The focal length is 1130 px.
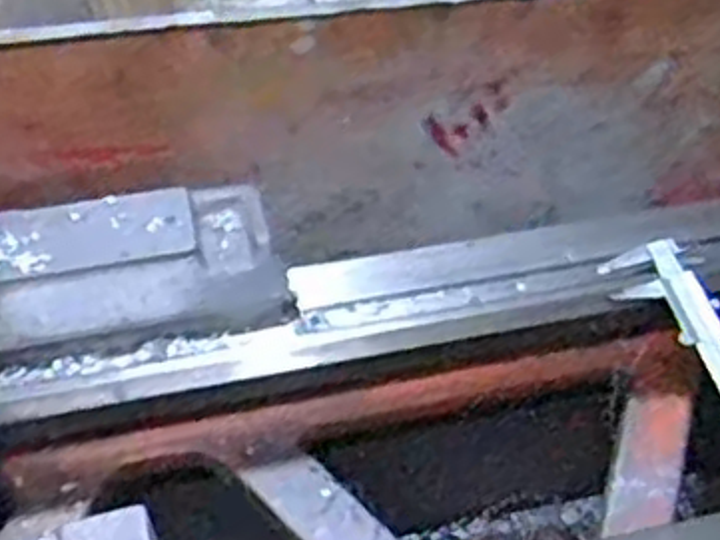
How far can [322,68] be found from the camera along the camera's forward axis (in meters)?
1.148

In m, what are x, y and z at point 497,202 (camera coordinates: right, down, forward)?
(0.174, -0.085, 1.416)

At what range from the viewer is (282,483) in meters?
0.746

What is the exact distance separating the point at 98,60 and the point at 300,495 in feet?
1.920

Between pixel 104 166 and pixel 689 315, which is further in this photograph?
pixel 104 166

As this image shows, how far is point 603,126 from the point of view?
1.317 metres

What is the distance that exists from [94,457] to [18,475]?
4.7 cm

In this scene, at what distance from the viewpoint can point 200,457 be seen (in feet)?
2.517

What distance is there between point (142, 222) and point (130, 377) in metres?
0.099

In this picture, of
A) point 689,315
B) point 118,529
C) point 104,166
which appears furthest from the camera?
point 104,166

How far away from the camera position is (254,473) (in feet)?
2.471

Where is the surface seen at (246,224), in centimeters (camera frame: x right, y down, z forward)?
(-7.3, -3.0, 75.1)

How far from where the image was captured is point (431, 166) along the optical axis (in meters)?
1.329

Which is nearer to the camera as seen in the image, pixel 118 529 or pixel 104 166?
pixel 118 529

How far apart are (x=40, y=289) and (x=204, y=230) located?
0.108m

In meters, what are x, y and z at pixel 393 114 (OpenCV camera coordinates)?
(0.039, -0.170, 1.248)

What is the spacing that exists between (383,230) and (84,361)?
2.260 ft

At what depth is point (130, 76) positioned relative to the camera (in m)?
1.168

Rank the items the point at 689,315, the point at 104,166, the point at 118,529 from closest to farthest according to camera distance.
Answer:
the point at 118,529
the point at 689,315
the point at 104,166

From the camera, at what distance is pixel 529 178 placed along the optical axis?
54.66 inches

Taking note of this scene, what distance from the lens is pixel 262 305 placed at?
0.739 metres

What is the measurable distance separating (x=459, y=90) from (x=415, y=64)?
0.081m
